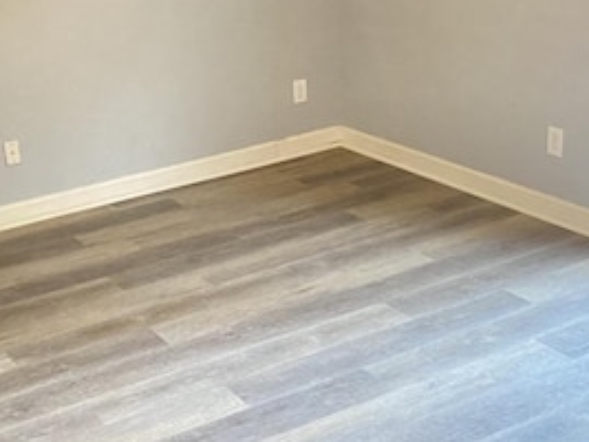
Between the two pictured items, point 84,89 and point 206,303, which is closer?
point 206,303

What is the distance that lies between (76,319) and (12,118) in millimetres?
1173

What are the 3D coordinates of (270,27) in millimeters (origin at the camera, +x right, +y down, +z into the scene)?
(-120, -948, 4947)

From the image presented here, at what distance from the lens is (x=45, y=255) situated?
13.7 feet

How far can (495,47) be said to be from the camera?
4.35 m

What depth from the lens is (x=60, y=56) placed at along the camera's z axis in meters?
4.38

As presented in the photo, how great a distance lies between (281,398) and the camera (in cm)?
304

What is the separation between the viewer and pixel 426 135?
15.9 feet

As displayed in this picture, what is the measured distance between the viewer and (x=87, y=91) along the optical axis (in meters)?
4.50

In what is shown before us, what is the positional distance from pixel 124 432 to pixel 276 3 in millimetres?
2644

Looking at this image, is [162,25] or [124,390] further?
[162,25]

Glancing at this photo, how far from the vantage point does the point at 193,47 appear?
4744mm

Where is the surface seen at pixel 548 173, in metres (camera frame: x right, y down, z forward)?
(1.05, -0.20, 4.28)

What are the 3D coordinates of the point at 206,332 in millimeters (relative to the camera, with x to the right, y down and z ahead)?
(-303, 379, 3468)

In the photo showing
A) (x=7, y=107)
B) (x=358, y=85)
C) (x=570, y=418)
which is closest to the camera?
(x=570, y=418)

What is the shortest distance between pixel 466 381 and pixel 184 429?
862 millimetres

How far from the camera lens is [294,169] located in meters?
5.07

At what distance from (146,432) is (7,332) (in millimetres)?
874

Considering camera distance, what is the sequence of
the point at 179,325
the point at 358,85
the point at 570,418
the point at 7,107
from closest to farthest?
1. the point at 570,418
2. the point at 179,325
3. the point at 7,107
4. the point at 358,85

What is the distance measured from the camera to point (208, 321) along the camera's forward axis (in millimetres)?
3545

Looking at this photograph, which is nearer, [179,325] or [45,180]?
[179,325]

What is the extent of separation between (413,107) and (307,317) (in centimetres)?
167

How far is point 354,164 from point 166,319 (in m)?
1.79
